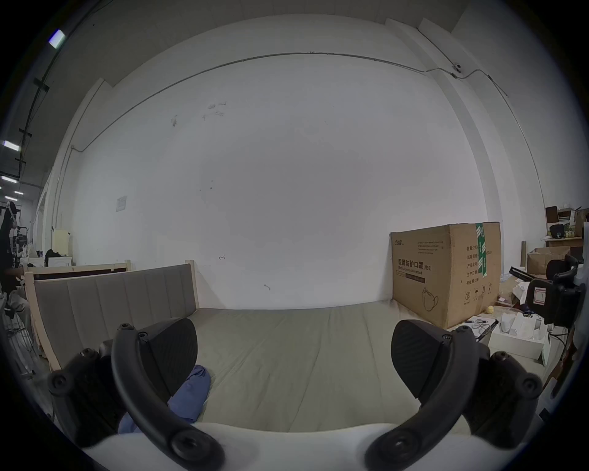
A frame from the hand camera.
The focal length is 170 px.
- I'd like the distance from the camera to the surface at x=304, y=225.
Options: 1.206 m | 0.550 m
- 1.206 m
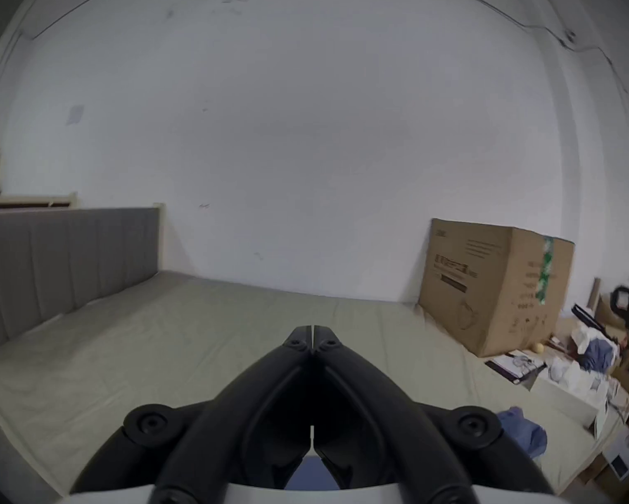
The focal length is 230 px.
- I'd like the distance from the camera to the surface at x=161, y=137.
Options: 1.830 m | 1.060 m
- 1.060 m
